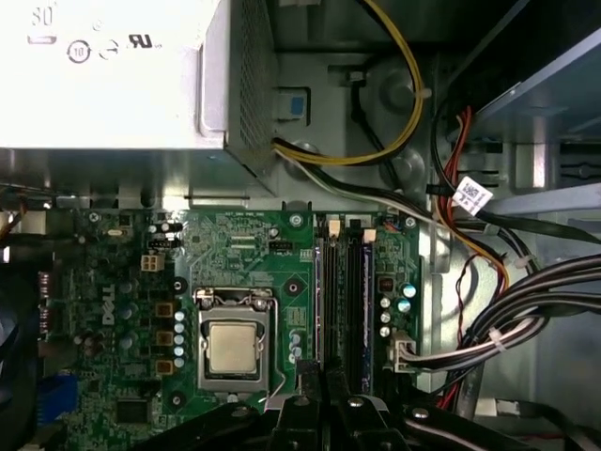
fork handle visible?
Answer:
no
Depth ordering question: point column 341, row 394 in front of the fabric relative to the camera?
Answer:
fabric not found
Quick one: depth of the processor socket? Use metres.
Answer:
0.234 meters
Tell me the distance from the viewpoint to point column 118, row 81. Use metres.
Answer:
0.099 meters
